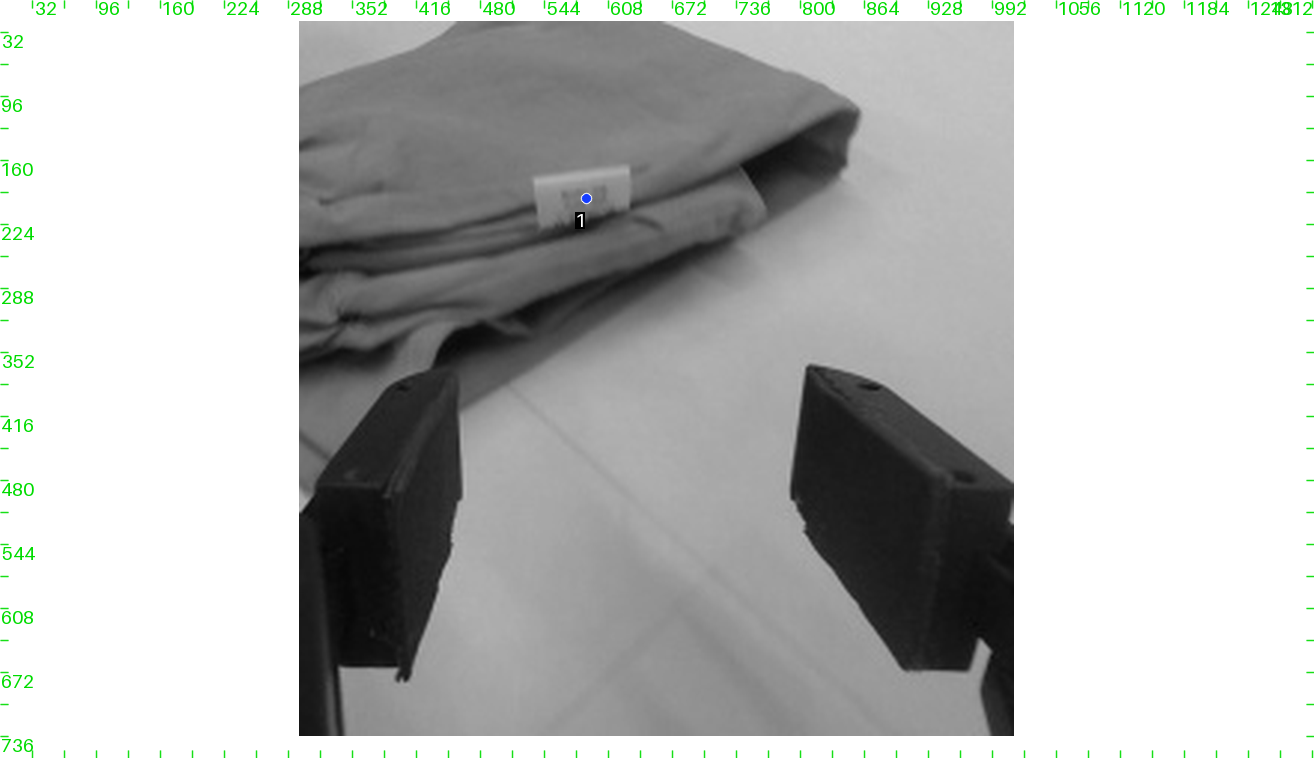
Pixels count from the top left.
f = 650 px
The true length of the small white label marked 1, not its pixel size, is three centimetres.
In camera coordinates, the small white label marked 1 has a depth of nineteen centimetres.
